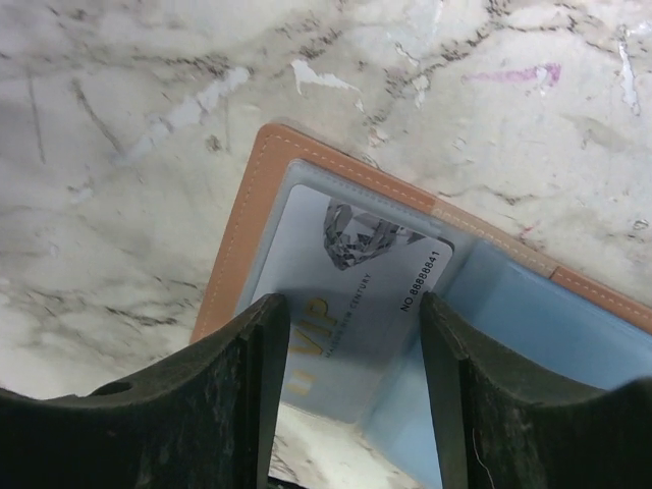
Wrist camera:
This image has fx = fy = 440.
Question: Looking at this photo, what's the depth of the point at (161,288)?
[A] 4 cm
[B] 18 cm
[C] 8 cm
[D] 38 cm
Answer: [B] 18 cm

Question: In this picture, how far from the camera is the point at (134,196)?
[A] 29 cm
[B] 16 cm
[C] 52 cm
Answer: [B] 16 cm

Question: Can you measure the point at (161,288) to the point at (364,367)?
[A] 17 cm
[B] 8 cm
Answer: [B] 8 cm

